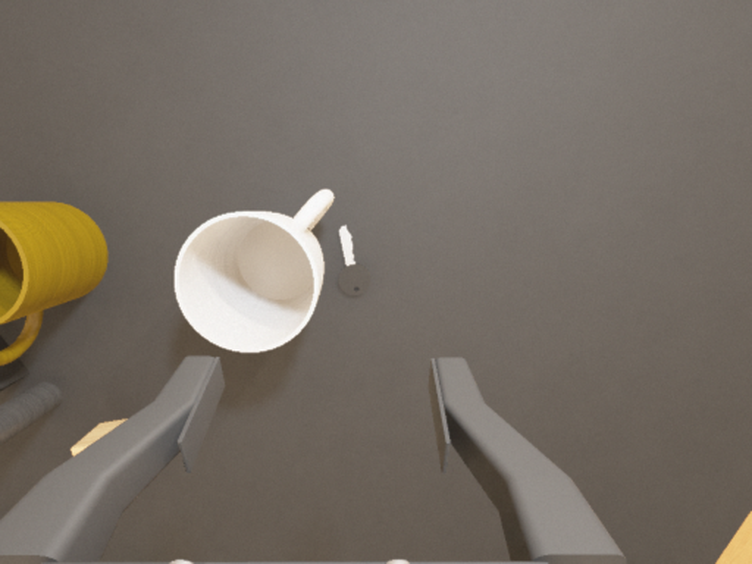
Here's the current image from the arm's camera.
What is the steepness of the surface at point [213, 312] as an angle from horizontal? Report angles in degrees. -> 89°
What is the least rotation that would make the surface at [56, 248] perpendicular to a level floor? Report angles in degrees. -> 0°
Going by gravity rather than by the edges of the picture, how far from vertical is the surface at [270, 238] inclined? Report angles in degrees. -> 90°
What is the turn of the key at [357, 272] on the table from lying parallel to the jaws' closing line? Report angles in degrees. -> 88°
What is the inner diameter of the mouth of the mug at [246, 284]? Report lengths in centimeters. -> 7.7 cm
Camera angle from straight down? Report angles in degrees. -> 10°
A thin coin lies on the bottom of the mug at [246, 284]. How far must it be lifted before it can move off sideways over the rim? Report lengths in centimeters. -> 10.6 cm
